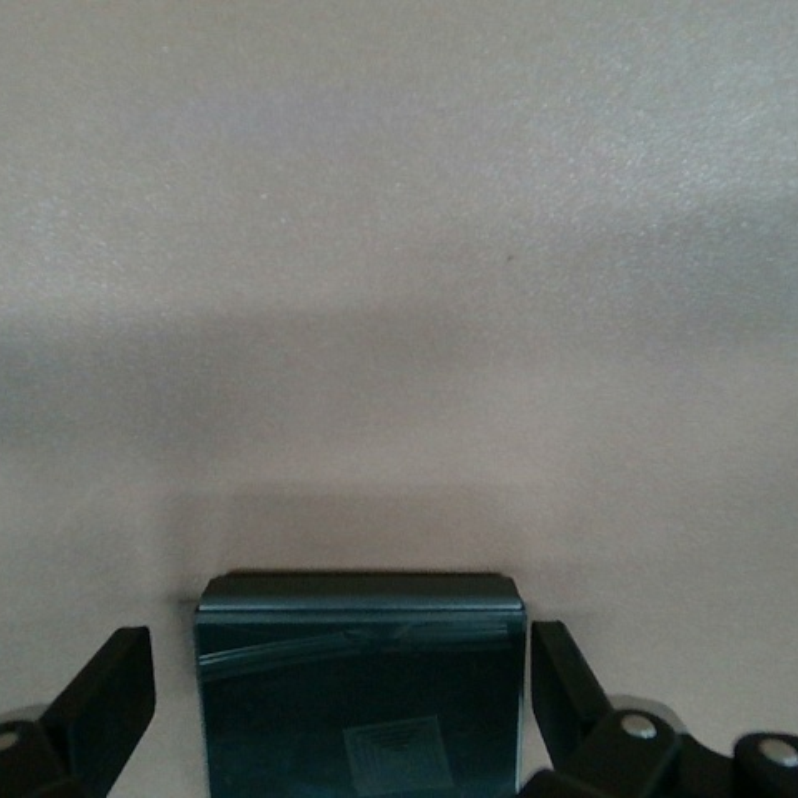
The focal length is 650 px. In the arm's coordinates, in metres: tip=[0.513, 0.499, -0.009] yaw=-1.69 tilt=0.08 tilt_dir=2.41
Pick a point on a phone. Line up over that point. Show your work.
Phone: pixel (361, 682)
Where the gripper would land: (342, 635)
Gap right in the image ≈ 0.006 m
Gap up in the image ≈ 0.005 m (measured parallel to the ground, though from here the point appears below the landing spot)
Image right, in the arm's axes = (cos(yaw), sin(yaw)) = (cos(-1.69), sin(-1.69)) = (-0.119, -0.993)
Image up, in the arm's axes = (-sin(yaw), cos(yaw)) = (0.993, -0.119)
Move = gap right × image right + gap up × image up = 0.006 × (-0.119, -0.993) + 0.005 × (0.993, -0.119) = (0.004, -0.007) m
New position = tip + move = (0.513, 0.499) + (0.004, -0.007) = (0.517, 0.492) m
Distance to move = √(0.004² + (-0.007)²) = 0.008 m
Lined up already (within 0.02 m)? 0.008 < 0.02, so yes
